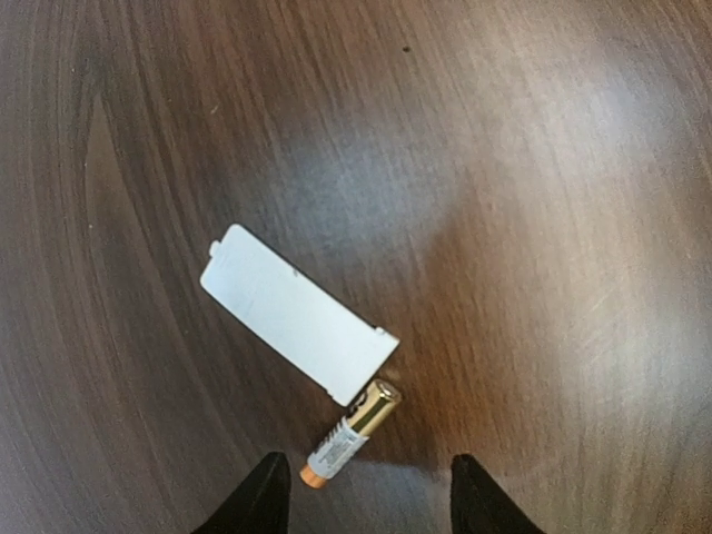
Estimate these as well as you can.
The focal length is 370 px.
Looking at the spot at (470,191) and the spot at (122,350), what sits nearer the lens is the spot at (470,191).
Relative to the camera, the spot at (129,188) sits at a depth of 11.8 cm.
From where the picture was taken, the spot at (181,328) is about 12.0 cm away.
